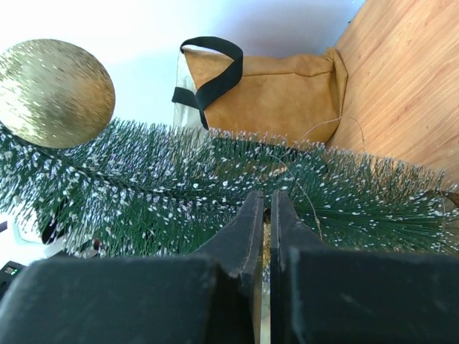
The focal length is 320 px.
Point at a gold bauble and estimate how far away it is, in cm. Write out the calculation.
Pixel: (50, 88)
Opposite edges: (37, 143), (64, 41)
Apparent span = sqrt((64 - 37)^2 + (143 - 41)^2) = 106 px
Real span: about 3.8 cm
Distance from the camera = focal length * real span / apparent span = 320 * 3.8 / 106 = 11.5 cm
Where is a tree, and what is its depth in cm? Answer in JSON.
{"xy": [143, 189], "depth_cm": 17.1}
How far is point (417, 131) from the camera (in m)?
0.387
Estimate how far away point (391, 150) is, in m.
0.427
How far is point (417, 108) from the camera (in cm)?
39.4
